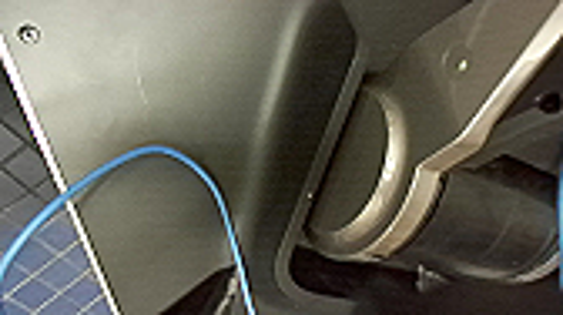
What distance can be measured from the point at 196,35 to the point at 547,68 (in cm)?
18.5

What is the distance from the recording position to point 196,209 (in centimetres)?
20.6

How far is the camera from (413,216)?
0.514ft

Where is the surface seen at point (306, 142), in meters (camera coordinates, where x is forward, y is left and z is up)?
(0.204, -0.020, 0.016)

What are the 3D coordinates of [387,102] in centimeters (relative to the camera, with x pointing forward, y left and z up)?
(17.4, -6.4, 3.7)

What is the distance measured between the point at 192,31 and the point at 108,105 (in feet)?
0.228

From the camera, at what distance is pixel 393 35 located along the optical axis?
28.0cm

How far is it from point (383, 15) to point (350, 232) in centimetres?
20.9

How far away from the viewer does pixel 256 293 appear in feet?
0.749

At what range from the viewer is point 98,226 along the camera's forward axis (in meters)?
0.186

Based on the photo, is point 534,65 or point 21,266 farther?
point 21,266

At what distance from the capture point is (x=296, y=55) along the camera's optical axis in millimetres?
212

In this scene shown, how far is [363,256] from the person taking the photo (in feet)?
0.586

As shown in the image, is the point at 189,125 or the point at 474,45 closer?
the point at 474,45

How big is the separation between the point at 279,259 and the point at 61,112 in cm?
16.3

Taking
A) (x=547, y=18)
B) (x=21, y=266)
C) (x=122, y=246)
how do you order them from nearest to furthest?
(x=547, y=18) → (x=122, y=246) → (x=21, y=266)

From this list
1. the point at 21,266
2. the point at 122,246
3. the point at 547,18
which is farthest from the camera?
the point at 21,266

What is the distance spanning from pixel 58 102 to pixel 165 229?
0.098 m

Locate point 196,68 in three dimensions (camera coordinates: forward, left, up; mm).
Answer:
(196, 53, 63)

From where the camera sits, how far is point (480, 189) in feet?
0.564

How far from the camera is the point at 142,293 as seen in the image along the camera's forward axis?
202mm
